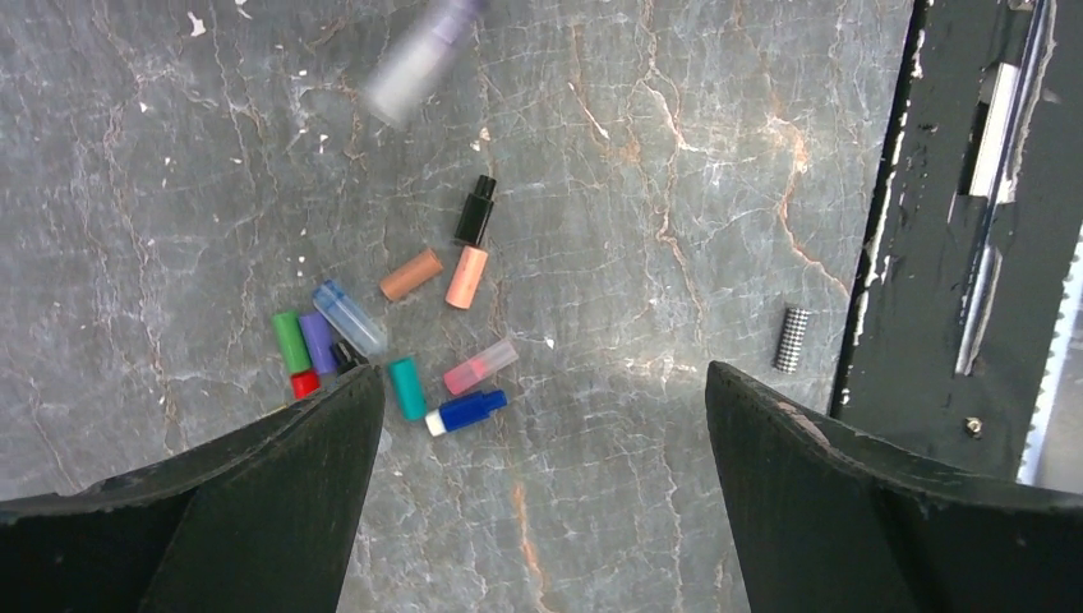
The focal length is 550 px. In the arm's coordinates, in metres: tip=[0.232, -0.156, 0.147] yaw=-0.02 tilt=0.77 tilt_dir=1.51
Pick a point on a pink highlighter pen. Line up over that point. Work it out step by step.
Pink highlighter pen: at (498, 356)
Spot straight below the gripper: (534, 315)
Error right in the image ≈ -0.019 m
Error up in the image ≈ -0.020 m
Image right, in the arm's axes = (cos(yaw), sin(yaw)) = (cos(-0.02), sin(-0.02)) = (1.000, -0.020)
Image up, in the arm's axes = (-sin(yaw), cos(yaw)) = (0.020, 1.000)
Move = error right × image right + error up × image up = -0.019 × (1.000, -0.020) + (-0.020) × (0.020, 1.000) = (-0.019, -0.020) m
Target = tip + move = (0.232, -0.156) + (-0.019, -0.020) = (0.213, -0.176) m
Length of the move = √((-0.019)² + (-0.020)²) = 0.028 m
Lined up to begin with (within 0.02 m)? 0.028 ≥ 0.02, so no
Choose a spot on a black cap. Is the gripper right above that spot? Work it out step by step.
Black cap: at (479, 201)
Spot straight below the gripper: (534, 315)
Error right in the image ≈ -0.027 m
Error up in the image ≈ 0.057 m
Image right, in the arm's axes = (cos(yaw), sin(yaw)) = (cos(-0.02), sin(-0.02)) = (1.000, -0.020)
Image up, in the arm's axes = (-sin(yaw), cos(yaw)) = (0.020, 1.000)
Move = error right × image right + error up × image up = -0.027 × (1.000, -0.020) + 0.057 × (0.020, 1.000) = (-0.026, 0.058) m
Target = tip + move = (0.232, -0.156) + (-0.026, 0.058) = (0.206, -0.098) m
Length of the move = √((-0.026)² + 0.058²) = 0.064 m
Lined up (within 0.02 m)? 0.064 ≥ 0.02, so no
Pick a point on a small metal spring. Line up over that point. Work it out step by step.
Small metal spring: at (791, 339)
Spot straight below the gripper: (534, 315)
Error right in the image ≈ 0.135 m
Error up in the image ≈ -0.014 m
Image right, in the arm's axes = (cos(yaw), sin(yaw)) = (cos(-0.02), sin(-0.02)) = (1.000, -0.020)
Image up, in the arm's axes = (-sin(yaw), cos(yaw)) = (0.020, 1.000)
Move = error right × image right + error up × image up = 0.135 × (1.000, -0.020) + (-0.014) × (0.020, 1.000) = (0.135, -0.017) m
Target = tip + move = (0.232, -0.156) + (0.135, -0.017) = (0.367, -0.173) m
Length of the move = √(0.135² + (-0.017)²) = 0.136 m
Lined up to begin with (within 0.02 m)? 0.136 ≥ 0.02, so no
